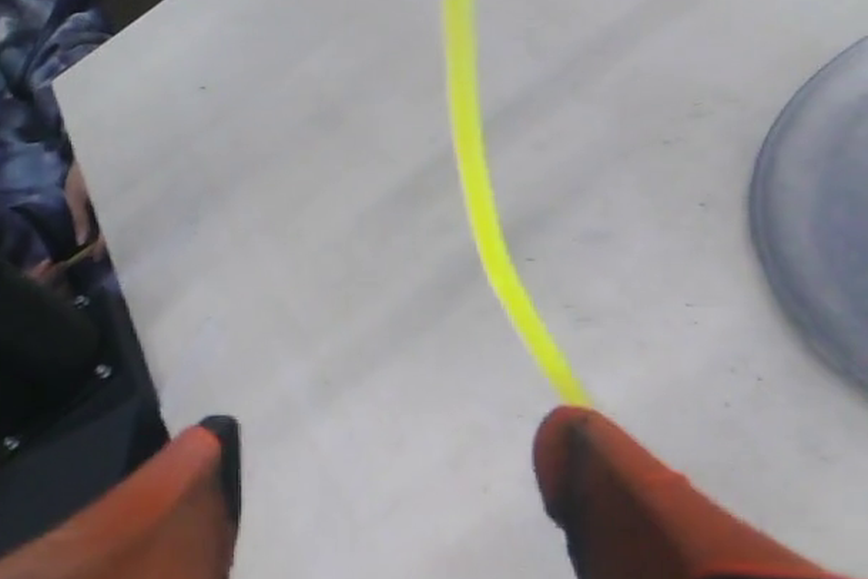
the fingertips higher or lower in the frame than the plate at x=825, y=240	lower
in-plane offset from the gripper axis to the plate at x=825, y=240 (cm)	19.6 to the right / 2.6 down
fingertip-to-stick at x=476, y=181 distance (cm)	34.7
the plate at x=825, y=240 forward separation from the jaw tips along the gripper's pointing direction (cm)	21.2
